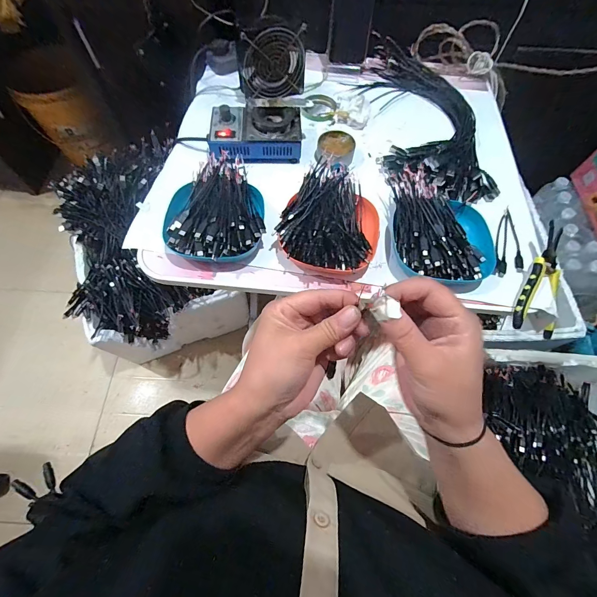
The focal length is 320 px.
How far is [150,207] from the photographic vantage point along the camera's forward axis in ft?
1.629

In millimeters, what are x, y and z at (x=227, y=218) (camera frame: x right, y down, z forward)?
(-97, -109, 434)

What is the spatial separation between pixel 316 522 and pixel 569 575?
22.94 inches

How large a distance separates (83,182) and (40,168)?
22.82 inches

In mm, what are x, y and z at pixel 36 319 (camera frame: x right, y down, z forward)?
(-861, 71, 1047)

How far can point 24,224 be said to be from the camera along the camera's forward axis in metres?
1.135

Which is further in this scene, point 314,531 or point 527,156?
point 527,156

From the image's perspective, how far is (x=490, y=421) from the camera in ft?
1.915

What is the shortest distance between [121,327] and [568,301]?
1.035 meters

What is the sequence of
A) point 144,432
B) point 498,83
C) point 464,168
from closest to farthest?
point 144,432 → point 464,168 → point 498,83

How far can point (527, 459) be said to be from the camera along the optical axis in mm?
570

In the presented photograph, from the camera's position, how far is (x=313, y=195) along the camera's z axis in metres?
0.451

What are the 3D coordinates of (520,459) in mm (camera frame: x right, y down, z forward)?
(397, 289, 571)

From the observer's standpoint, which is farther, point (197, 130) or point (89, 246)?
point (89, 246)

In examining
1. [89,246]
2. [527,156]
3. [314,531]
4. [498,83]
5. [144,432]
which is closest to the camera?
[314,531]

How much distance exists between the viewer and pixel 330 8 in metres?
0.598

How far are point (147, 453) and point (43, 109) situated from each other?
124.3 centimetres

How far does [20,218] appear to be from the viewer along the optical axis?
1.125 m

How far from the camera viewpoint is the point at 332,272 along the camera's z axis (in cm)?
43.0

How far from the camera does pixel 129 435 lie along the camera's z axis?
0.966ft

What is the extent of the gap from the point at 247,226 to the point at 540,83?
935 millimetres

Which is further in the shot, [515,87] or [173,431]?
[515,87]

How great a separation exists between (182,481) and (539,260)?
1.657ft
